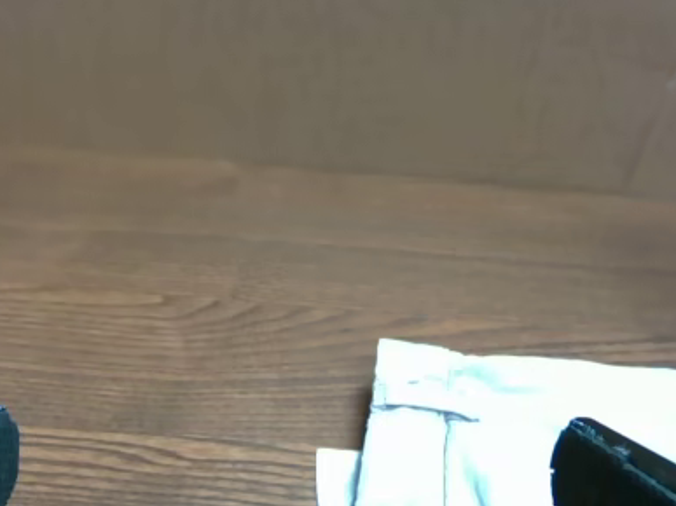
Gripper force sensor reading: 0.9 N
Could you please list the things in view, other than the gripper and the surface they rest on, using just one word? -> Cloth
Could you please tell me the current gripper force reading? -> 0.9 N
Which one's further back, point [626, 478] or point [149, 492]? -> Point [149, 492].
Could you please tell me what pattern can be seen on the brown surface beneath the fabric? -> Wood grain lines
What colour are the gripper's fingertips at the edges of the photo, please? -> The gripper's fingertips are black.
